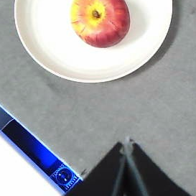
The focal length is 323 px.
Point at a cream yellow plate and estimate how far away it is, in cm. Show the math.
Position in the image: (49, 31)
Endpoints: (14, 8), (172, 8)
Span in pixels = 172 - 14 = 158 px
Physical span ≈ 20.1 cm
Distance from the camera = focal length × physical span / span in pixels = 323 × 20.1 / 158 = 41.1 cm
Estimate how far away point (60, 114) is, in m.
0.408
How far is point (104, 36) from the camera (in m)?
0.372
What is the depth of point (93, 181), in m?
0.094
